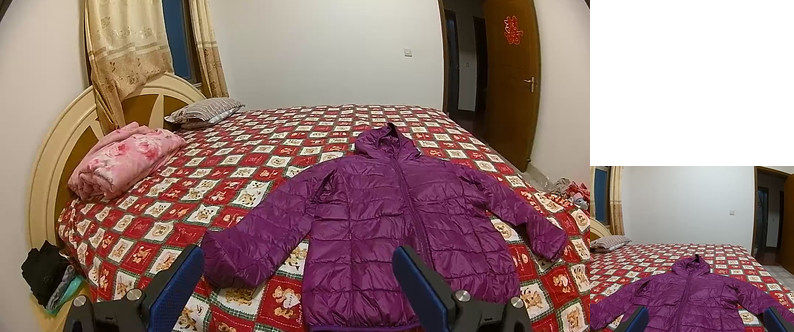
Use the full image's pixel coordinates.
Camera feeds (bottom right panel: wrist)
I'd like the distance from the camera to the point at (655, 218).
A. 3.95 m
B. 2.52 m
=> B
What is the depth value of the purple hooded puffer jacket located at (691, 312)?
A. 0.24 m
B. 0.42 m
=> B
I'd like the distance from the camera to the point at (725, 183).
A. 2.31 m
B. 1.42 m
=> A
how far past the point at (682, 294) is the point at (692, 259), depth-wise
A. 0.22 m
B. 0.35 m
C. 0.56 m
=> B
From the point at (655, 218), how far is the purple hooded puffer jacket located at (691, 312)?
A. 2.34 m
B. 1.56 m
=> A
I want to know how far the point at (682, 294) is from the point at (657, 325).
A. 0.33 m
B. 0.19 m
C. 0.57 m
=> B
